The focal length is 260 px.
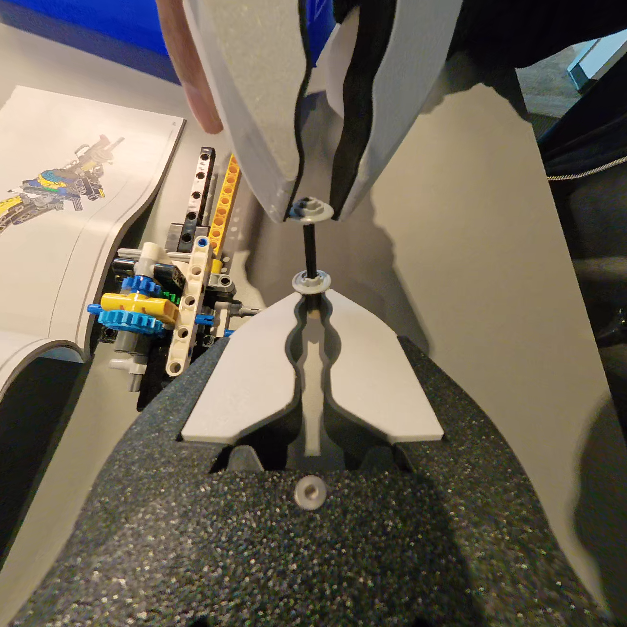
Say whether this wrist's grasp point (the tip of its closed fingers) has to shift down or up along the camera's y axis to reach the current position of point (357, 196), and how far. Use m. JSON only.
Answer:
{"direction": "up", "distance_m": 0.033}

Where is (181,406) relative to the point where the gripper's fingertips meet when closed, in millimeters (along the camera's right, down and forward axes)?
(-35, 35, -73)

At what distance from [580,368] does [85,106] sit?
408 mm

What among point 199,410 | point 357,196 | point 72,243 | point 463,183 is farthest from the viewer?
point 463,183

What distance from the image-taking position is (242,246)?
0.183 metres

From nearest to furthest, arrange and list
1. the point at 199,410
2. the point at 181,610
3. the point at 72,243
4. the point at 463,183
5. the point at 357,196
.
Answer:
1. the point at 181,610
2. the point at 199,410
3. the point at 357,196
4. the point at 72,243
5. the point at 463,183

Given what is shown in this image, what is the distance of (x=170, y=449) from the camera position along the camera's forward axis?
0.061 m

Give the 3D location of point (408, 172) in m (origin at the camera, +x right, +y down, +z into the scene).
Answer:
(0.078, -0.116, 0.216)

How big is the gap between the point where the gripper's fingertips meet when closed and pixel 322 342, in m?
0.037

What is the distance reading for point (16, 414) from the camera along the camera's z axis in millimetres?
140

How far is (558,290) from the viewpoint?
0.641ft

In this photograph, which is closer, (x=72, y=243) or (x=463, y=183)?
(x=72, y=243)

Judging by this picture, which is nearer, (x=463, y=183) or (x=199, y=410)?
(x=199, y=410)

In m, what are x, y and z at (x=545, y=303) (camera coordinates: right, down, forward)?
(0.169, -0.007, 0.191)

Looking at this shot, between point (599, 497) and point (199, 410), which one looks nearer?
point (199, 410)

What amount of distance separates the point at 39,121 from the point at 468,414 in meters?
0.320

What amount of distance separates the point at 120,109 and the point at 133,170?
0.063 m

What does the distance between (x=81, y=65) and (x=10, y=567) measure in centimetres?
33.9

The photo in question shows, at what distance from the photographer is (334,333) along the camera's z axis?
0.097 metres

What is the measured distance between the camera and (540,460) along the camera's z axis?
0.158m

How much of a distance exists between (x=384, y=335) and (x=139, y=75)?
11.62 inches

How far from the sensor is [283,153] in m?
0.076

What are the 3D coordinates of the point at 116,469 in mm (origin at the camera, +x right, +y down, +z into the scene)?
(-43, 34, 57)

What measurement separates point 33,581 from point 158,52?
36.4cm

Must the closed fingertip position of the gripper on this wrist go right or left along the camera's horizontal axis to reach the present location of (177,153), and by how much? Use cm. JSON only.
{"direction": "left", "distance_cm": 10.3}

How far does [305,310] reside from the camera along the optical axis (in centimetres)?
12.9

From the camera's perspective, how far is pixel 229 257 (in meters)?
0.179
